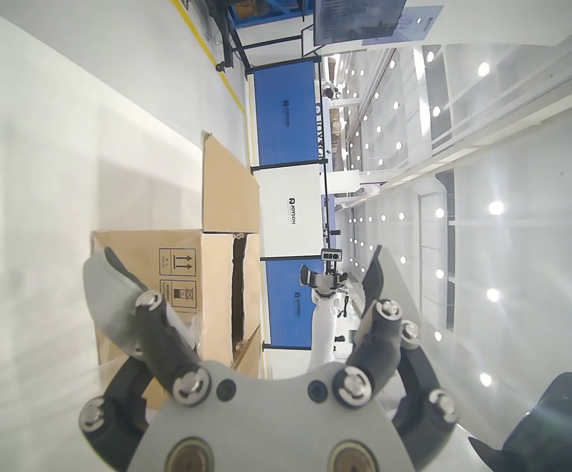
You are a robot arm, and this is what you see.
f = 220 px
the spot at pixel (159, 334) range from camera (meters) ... 0.07
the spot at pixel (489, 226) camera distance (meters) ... 3.59
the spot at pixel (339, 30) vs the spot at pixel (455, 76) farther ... spot at pixel (455, 76)
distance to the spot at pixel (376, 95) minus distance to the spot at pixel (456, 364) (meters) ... 1.59
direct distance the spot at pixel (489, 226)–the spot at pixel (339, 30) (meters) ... 4.00
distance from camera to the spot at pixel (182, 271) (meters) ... 0.24
